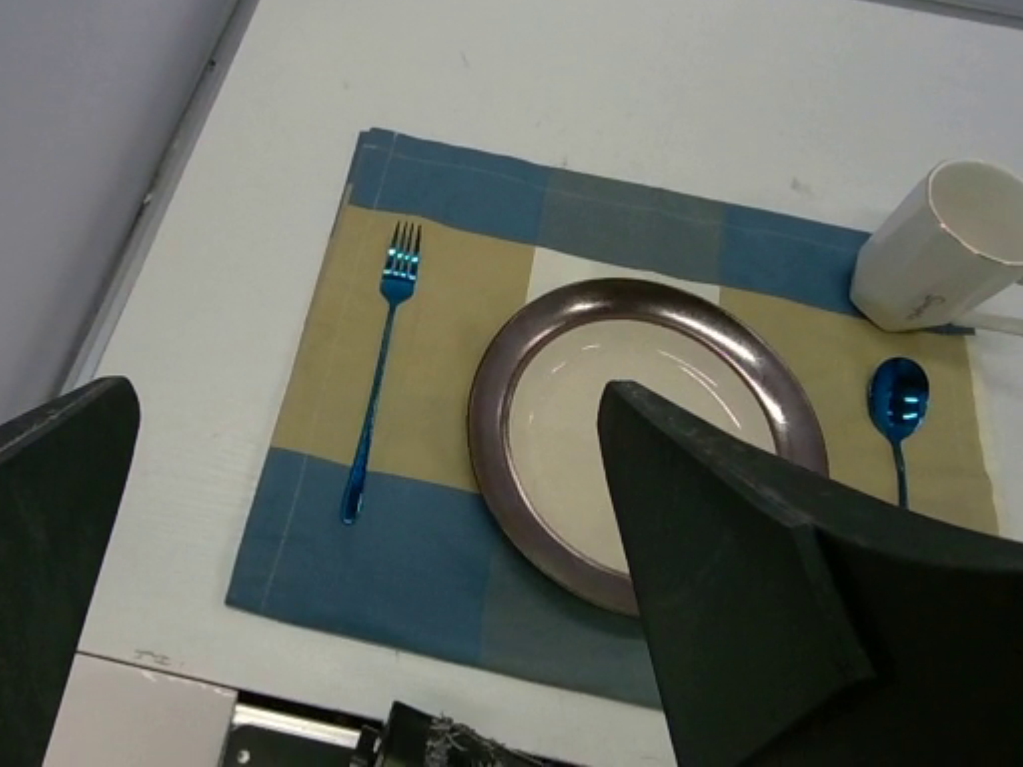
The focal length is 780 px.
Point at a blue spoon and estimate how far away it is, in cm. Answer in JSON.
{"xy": [900, 386], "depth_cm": 51.3}
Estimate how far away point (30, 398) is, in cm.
52.5
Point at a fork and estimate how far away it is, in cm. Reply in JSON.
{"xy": [398, 278], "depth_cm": 55.3}
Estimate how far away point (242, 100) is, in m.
0.635
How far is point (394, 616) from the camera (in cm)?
44.1
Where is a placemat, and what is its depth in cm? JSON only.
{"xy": [426, 578], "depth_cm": 45.1}
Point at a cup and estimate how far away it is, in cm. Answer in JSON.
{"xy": [946, 238], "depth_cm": 46.6}
